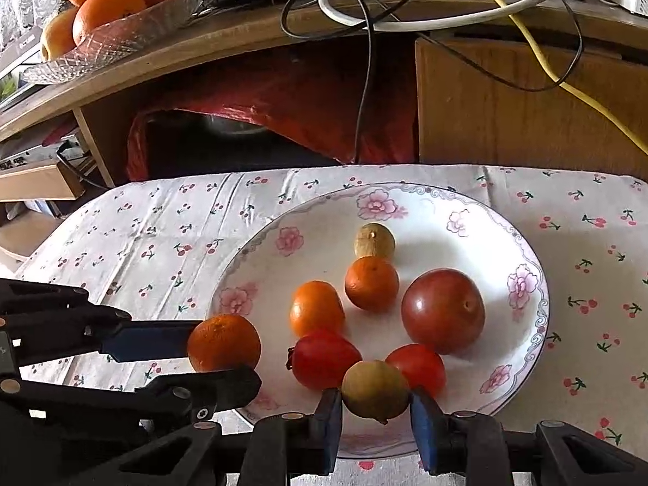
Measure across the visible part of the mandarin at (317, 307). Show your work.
True size ≈ 2.7 cm
Opposite edges: (290, 310), (341, 305)
Size in the image = √((341 - 290)² + (310 - 305)²) = 51 px
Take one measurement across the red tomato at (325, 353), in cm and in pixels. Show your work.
True size ≈ 3.0 cm
Opposite edges: (302, 383), (340, 336)
Size in the image = √((340 - 302)² + (383 - 336)²) = 60 px
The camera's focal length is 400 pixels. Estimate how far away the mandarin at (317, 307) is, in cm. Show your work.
Depth = focal length × true size / size in the image = 400 × 2.7 / 51 = 21.2 cm
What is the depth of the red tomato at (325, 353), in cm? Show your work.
Depth = focal length × true size / size in the image = 400 × 3.0 / 60 = 20.0 cm
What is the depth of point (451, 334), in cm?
18.4
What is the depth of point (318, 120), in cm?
38.6
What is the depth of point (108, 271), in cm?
29.4
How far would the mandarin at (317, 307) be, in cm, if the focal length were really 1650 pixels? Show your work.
Depth = focal length × true size / size in the image = 1650 × 2.7 / 51 = 87.4 cm
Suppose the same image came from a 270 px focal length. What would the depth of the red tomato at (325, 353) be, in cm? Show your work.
Depth = focal length × true size / size in the image = 270 × 3.0 / 60 = 13.5 cm
